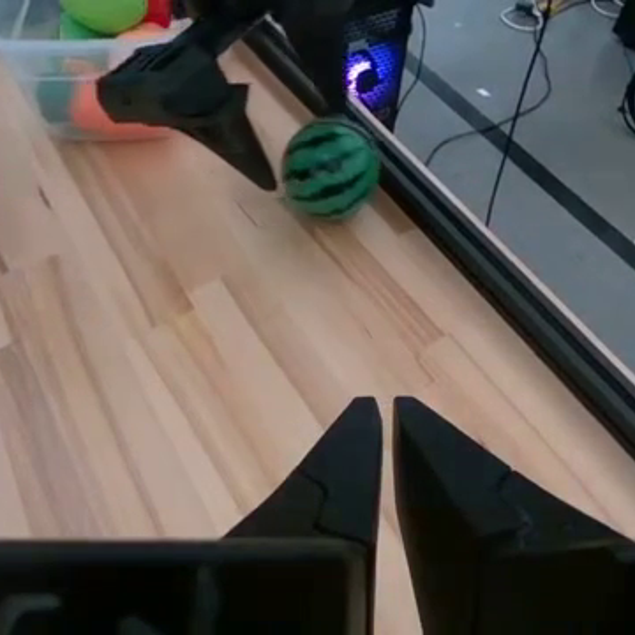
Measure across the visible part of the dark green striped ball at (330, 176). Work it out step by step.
Real span: about 6.1 cm
Edge pixels: (330, 119), (330, 217)
Span in pixels = 217 - 119 = 98 px
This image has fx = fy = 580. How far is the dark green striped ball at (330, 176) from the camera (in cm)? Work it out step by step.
Depth = focal length * real span / span in pixels = 580 * 6.1 / 98 = 36.1 cm
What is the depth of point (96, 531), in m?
0.266
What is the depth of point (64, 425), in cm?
29.4
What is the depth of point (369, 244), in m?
0.375
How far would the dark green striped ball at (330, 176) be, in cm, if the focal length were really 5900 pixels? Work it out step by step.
Depth = focal length * real span / span in pixels = 5900 * 6.1 / 98 = 367.2 cm
